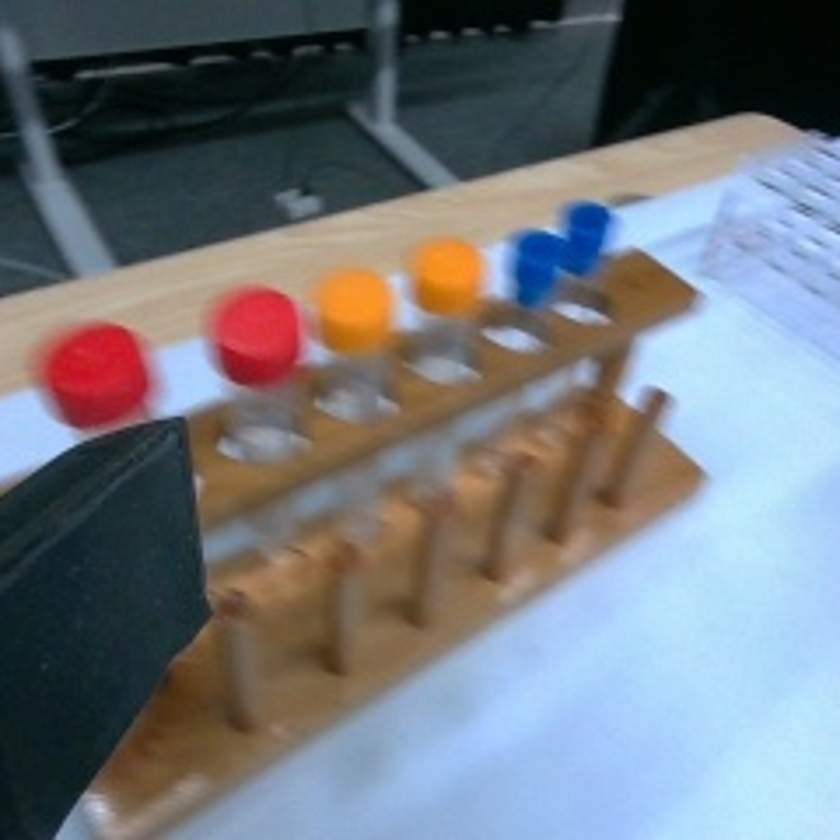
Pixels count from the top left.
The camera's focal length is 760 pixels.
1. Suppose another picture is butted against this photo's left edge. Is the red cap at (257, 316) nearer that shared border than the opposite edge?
yes
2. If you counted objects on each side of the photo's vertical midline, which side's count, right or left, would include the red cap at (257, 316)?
left
